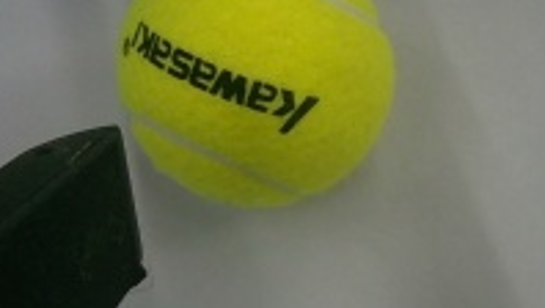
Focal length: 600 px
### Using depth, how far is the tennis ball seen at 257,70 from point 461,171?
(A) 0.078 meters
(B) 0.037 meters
A

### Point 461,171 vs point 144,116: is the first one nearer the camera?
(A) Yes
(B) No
B

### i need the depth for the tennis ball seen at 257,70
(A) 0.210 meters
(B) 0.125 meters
B

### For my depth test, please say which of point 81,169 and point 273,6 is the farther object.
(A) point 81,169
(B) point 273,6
B

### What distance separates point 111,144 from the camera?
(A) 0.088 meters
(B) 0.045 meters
A

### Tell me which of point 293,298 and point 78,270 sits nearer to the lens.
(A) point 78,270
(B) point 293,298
A

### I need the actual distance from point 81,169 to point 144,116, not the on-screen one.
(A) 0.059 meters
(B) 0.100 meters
A

